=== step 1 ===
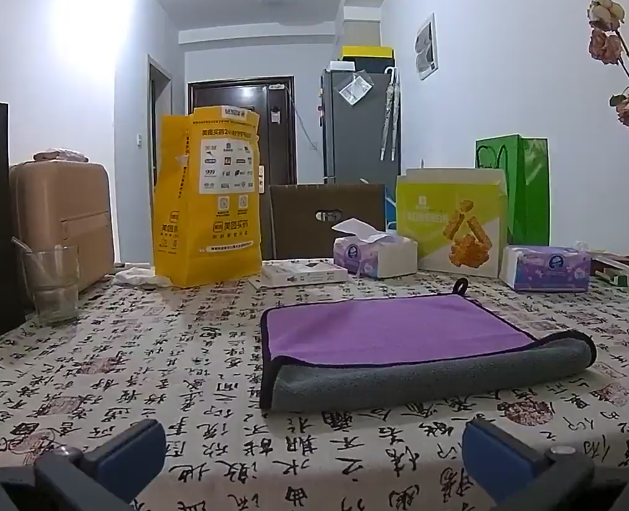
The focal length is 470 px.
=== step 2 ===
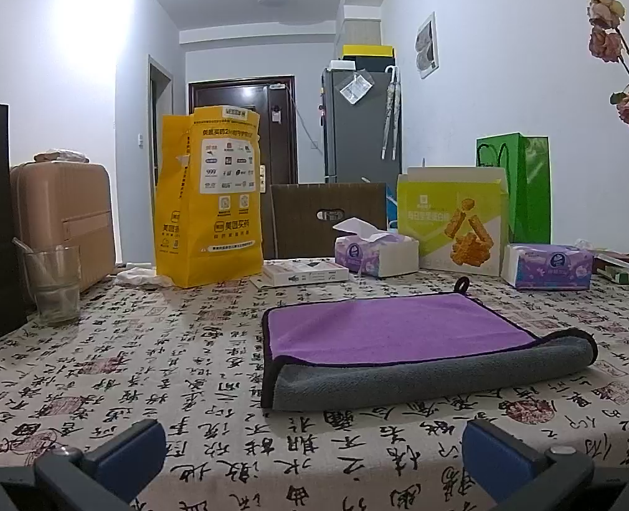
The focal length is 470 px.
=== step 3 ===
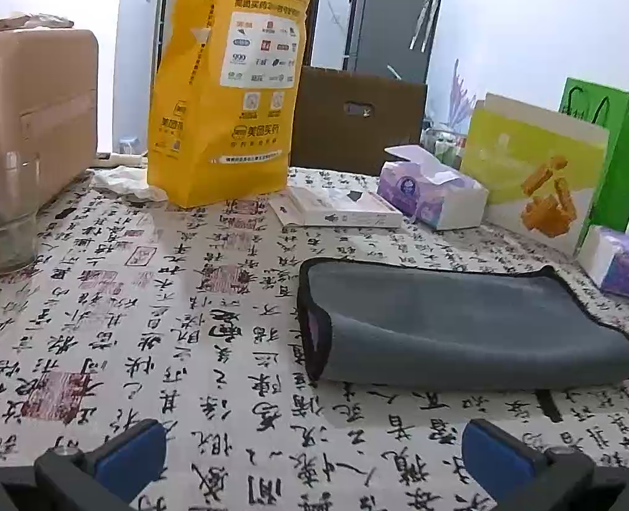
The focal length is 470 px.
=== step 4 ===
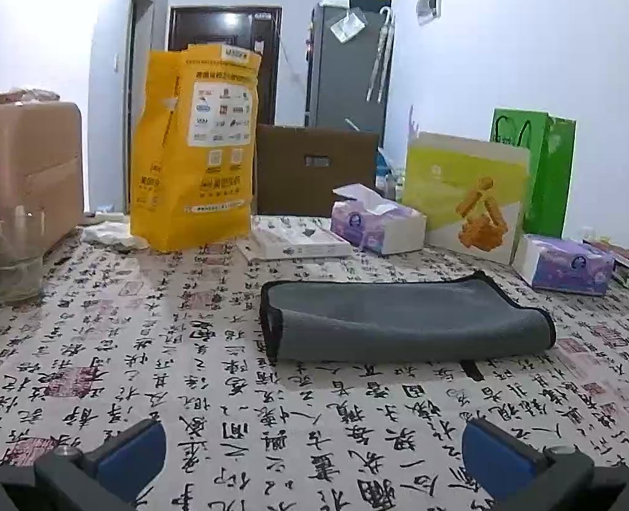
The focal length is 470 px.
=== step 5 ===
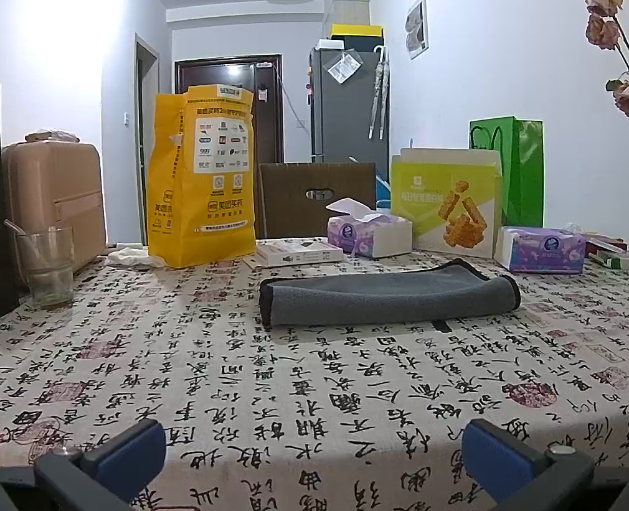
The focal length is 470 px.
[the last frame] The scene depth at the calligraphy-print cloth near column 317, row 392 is 33.5 cm.
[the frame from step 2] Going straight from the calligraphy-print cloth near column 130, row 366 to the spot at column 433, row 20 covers 259.0 cm.
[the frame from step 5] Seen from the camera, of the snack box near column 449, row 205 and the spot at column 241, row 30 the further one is the spot at column 241, row 30.
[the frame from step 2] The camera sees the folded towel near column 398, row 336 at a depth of 47.4 cm.
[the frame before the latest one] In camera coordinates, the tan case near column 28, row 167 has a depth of 52.3 cm.
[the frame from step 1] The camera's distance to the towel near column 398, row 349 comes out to 44.3 cm.
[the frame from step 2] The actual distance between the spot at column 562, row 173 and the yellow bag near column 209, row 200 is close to 109.9 cm.
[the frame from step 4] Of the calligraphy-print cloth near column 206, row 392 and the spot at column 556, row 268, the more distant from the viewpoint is the spot at column 556, row 268.
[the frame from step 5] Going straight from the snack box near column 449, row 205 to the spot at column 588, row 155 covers 62.7 cm.
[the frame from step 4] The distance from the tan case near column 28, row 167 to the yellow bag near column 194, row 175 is 23.6 cm.
